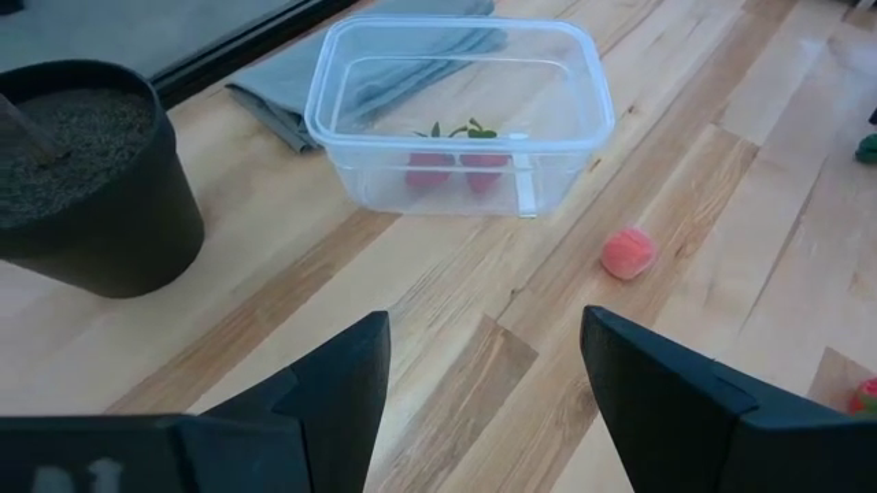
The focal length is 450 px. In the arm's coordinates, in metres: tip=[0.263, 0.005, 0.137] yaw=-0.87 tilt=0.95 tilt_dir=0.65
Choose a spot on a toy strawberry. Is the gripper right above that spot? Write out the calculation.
Toy strawberry: at (480, 180)
Going straight down, the gripper lands at: (443, 446)
Error right in the picture: about 0.019 m
Error up in the picture: about 0.140 m
Picture right, in the arm's axes = (cos(yaw), sin(yaw)) = (cos(-0.87), sin(-0.87)) = (0.645, -0.764)
Picture up, in the arm's axes = (-sin(yaw), cos(yaw)) = (0.764, 0.645)
Move = error right * picture right + error up * picture up = 0.019 * (0.645, -0.764) + 0.140 * (0.764, 0.645) = (0.119, 0.076) m
New position = tip + move = (0.263, 0.005) + (0.119, 0.076) = (0.382, 0.081) m
Distance to move = sqrt(0.119^2 + 0.076^2) = 0.141 m
Lined up (within 0.02 m)? 0.141 >= 0.02, so no
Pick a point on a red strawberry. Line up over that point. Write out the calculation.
Red strawberry: at (418, 178)
Going straight down, the gripper lands at: (443, 446)
Error right in the picture: about -0.019 m
Error up in the picture: about 0.140 m
Picture right, in the arm's axes = (cos(yaw), sin(yaw)) = (cos(-0.87), sin(-0.87)) = (0.645, -0.764)
Picture up, in the arm's axes = (-sin(yaw), cos(yaw)) = (0.764, 0.645)
Move = error right * picture right + error up * picture up = -0.019 * (0.645, -0.764) + 0.140 * (0.764, 0.645) = (0.095, 0.105) m
New position = tip + move = (0.263, 0.005) + (0.095, 0.105) = (0.358, 0.110) m
Distance to move = sqrt(0.095^2 + 0.105^2) = 0.142 m
Lined up before moving (within 0.02 m)? 0.142 >= 0.02, so no
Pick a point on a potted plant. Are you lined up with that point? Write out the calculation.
Potted plant: at (102, 226)
Going straight down, the gripper lands at: (443, 446)
Error right in the picture: about -0.173 m
Error up in the picture: about 0.086 m
Picture right, in the arm's axes = (cos(yaw), sin(yaw)) = (cos(-0.87), sin(-0.87)) = (0.645, -0.764)
Picture up, in the arm's axes = (-sin(yaw), cos(yaw)) = (0.764, 0.645)
Move = error right * picture right + error up * picture up = -0.173 * (0.645, -0.764) + 0.086 * (0.764, 0.645) = (-0.046, 0.188) m
New position = tip + move = (0.263, 0.005) + (-0.046, 0.188) = (0.217, 0.193) m
Distance to move = sqrt((-0.046)^2 + 0.188^2) = 0.194 m
Lined up (within 0.02 m)? 0.194 >= 0.02, so no
